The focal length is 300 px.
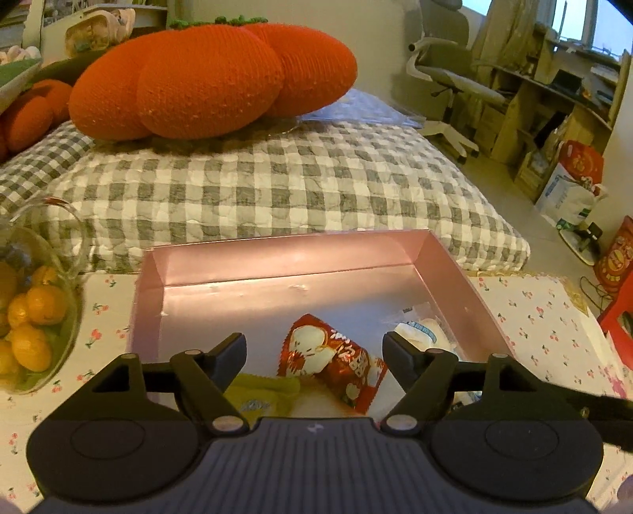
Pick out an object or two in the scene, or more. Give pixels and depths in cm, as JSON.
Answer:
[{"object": "red snack packet", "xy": [336, 364], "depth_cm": 17.2}, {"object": "office chair", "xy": [447, 75], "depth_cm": 118.8}, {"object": "cherry-print tablecloth", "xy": [554, 316], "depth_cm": 26.7}, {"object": "grey checked quilt", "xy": [277, 182], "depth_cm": 25.1}, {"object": "yellow-green packet", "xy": [265, 392], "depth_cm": 15.9}, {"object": "pink box", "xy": [348, 253], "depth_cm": 25.9}]

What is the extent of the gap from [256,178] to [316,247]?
8.1cm

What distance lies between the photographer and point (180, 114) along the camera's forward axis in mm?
202

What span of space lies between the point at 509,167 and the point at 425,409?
228.7cm

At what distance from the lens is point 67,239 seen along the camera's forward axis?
0.652 ft

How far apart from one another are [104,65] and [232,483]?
32.9 centimetres

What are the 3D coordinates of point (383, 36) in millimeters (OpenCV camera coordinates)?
(457, -1521, 1444)

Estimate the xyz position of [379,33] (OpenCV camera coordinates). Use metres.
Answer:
(0.432, -1.537, 1.426)

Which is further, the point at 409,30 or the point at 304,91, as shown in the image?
the point at 409,30

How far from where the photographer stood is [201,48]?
0.623ft

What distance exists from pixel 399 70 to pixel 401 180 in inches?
74.92

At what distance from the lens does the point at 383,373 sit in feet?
0.65

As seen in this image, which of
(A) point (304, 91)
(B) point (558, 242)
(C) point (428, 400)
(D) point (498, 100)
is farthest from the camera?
(D) point (498, 100)

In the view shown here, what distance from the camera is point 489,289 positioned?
11.19 inches

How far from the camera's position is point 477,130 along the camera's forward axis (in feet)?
6.00

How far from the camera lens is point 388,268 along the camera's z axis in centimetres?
27.9

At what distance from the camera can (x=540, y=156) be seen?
4.155 feet

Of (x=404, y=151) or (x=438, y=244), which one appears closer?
(x=438, y=244)
